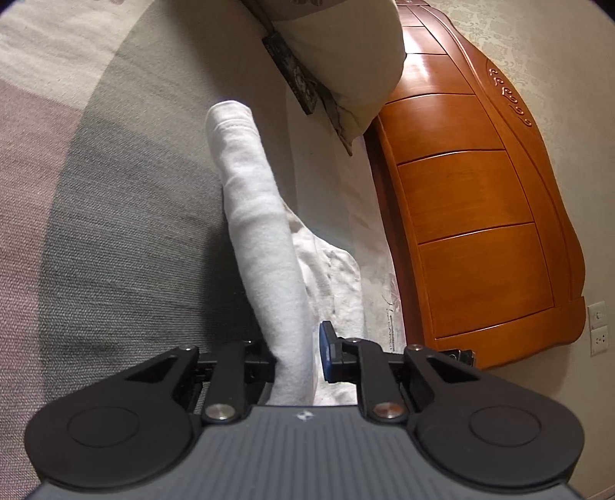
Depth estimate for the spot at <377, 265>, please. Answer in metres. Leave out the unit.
0.570

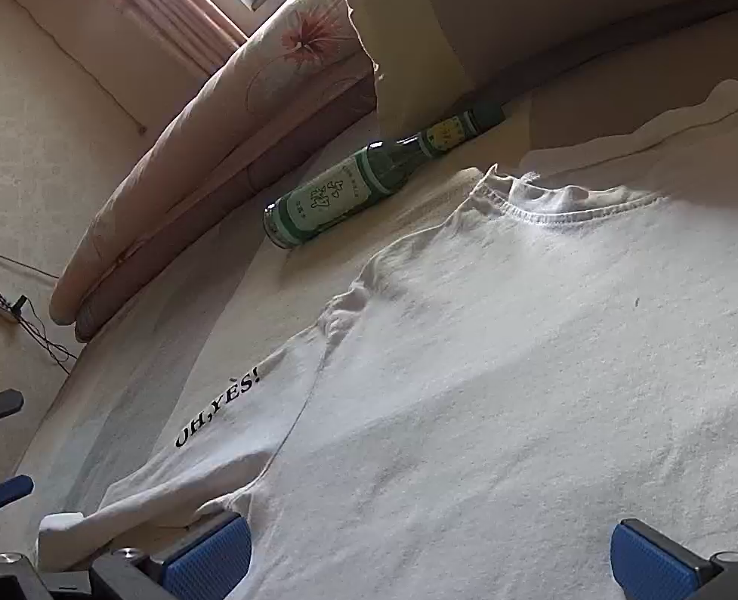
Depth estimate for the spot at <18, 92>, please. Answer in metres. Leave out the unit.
2.032

